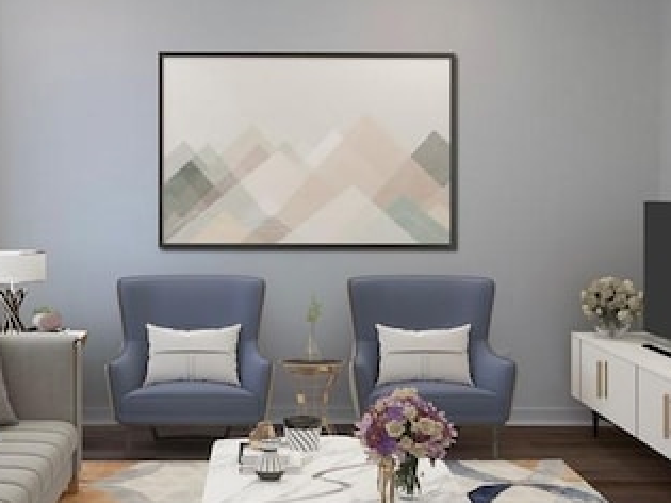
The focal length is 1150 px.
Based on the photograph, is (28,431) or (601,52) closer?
(28,431)

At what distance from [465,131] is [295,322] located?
1506 millimetres

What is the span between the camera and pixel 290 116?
6733mm

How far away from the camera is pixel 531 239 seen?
688 centimetres

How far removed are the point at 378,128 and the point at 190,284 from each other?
1450 mm

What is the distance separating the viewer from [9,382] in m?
4.83

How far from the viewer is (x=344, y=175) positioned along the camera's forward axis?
22.2ft

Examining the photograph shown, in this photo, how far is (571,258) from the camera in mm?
6905

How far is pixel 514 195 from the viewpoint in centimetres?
687

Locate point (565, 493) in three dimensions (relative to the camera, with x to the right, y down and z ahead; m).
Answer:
(1.03, 1.08, 5.19)

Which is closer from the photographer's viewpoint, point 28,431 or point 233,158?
point 28,431

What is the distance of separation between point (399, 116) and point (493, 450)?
2036mm

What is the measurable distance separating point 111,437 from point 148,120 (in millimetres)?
1845

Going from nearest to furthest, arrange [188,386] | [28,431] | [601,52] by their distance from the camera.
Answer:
[28,431], [188,386], [601,52]

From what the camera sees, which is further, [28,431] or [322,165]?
[322,165]

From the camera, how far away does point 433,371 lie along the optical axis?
606cm

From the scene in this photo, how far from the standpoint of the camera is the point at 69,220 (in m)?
6.65

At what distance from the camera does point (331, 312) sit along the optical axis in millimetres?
6787

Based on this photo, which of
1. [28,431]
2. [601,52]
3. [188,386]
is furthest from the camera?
[601,52]

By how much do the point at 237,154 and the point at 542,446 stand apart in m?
2.38

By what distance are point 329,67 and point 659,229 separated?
2063mm

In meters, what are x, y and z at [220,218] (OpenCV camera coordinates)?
(-0.68, -0.19, 6.71)

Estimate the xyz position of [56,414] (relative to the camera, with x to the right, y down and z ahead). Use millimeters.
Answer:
(-1195, 698, 4836)
